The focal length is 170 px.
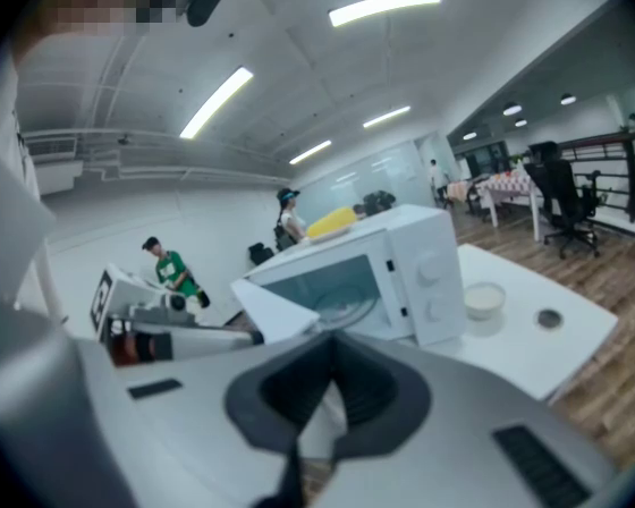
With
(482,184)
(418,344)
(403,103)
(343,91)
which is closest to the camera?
(418,344)

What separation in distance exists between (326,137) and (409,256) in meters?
5.552

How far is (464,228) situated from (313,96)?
13.601 ft

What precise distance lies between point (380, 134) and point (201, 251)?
5.344 metres

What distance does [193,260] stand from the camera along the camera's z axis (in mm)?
2653

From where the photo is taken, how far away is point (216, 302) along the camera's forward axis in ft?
9.179

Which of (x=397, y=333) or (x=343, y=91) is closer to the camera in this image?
(x=397, y=333)

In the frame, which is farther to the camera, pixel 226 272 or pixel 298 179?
pixel 298 179

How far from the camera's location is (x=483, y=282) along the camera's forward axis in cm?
28.8

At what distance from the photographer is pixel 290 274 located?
35.4cm

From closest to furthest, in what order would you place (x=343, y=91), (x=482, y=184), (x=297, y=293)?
(x=297, y=293)
(x=482, y=184)
(x=343, y=91)

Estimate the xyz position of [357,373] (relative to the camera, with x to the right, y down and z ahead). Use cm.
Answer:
(2.0, 6.1, 7.6)

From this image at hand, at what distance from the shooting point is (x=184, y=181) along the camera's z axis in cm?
275.8

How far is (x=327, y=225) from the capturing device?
1.292 feet

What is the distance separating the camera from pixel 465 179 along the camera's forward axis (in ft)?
7.789

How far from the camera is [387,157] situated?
4.226 m

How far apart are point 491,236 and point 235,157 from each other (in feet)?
17.934

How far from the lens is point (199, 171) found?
2546 millimetres

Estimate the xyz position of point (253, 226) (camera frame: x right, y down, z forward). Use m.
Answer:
(-1.587, -0.678, 4.087)

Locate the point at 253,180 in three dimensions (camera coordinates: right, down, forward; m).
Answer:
(-1.744, -1.947, 4.266)

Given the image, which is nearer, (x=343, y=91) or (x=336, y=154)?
(x=343, y=91)

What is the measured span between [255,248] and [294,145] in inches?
135.98

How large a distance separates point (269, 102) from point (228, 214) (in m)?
2.519
